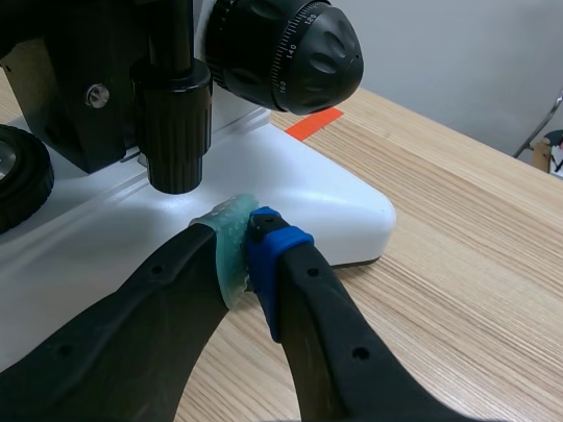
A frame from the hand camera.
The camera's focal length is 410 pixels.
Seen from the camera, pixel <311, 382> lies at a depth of 7.7 cm.
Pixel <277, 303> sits 10.7 cm from the camera.
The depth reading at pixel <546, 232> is 31.4 cm.
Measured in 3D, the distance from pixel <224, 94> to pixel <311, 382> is 16.6 cm.
